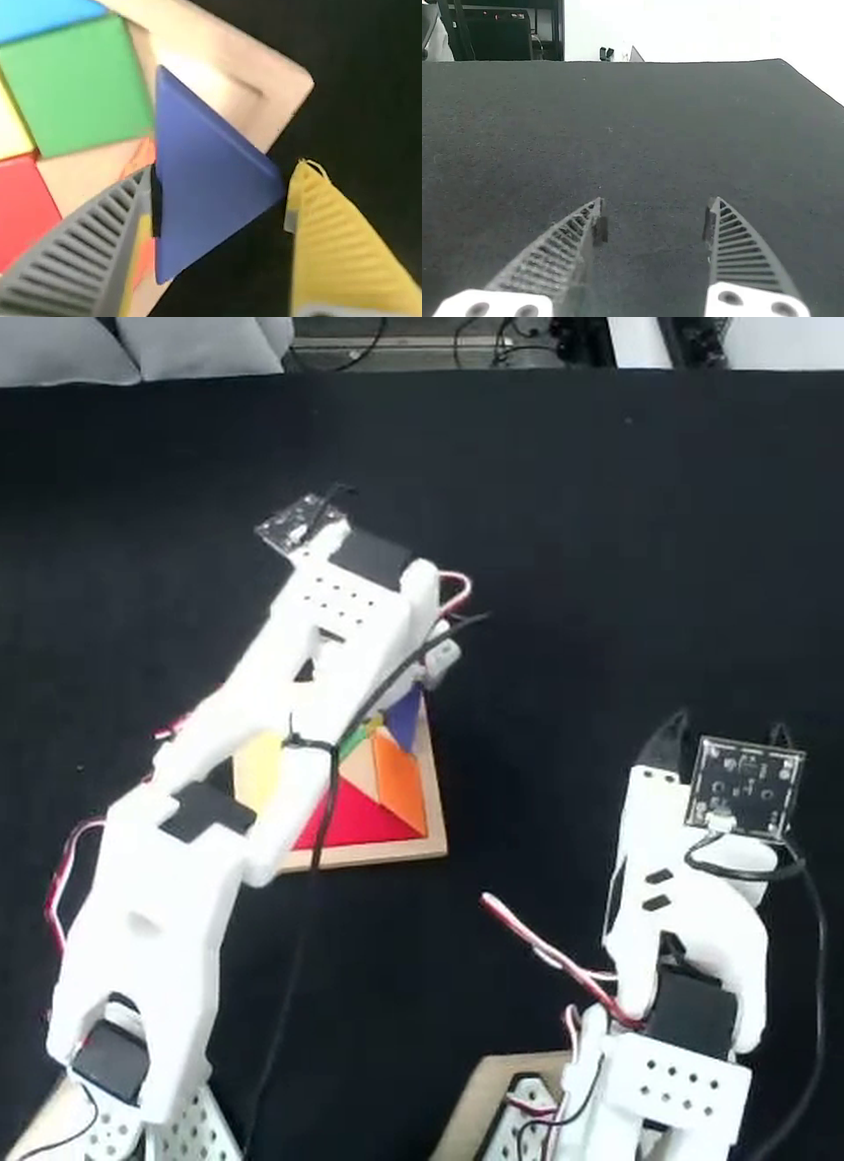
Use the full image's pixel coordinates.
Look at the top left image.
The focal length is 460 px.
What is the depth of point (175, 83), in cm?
11.7
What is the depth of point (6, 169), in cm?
14.0
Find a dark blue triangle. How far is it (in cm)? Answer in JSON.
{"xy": [203, 170], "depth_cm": 12.6}
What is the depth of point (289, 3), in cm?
12.5
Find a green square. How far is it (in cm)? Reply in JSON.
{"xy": [71, 83], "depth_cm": 12.8}
